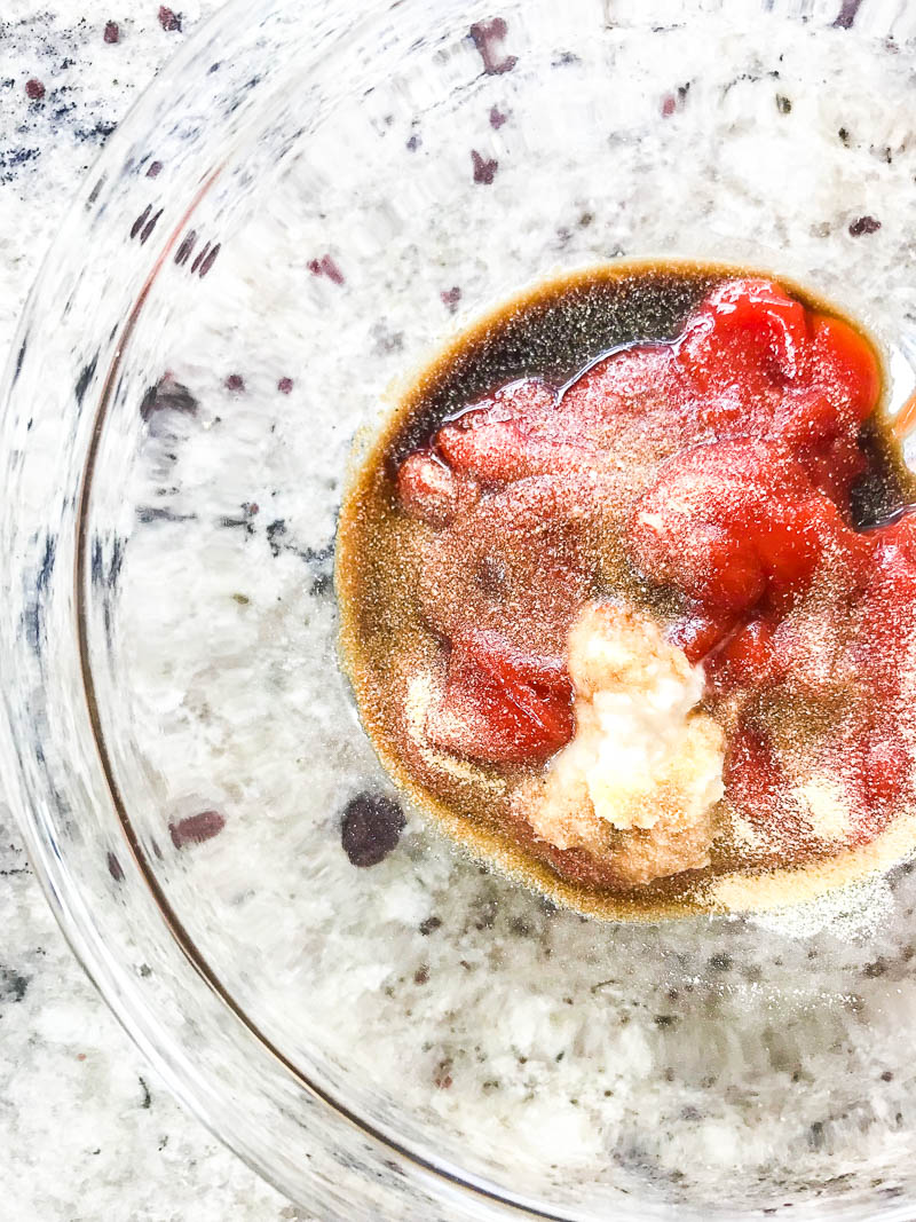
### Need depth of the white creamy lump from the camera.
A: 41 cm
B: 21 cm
B

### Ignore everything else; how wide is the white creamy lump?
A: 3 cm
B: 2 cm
A

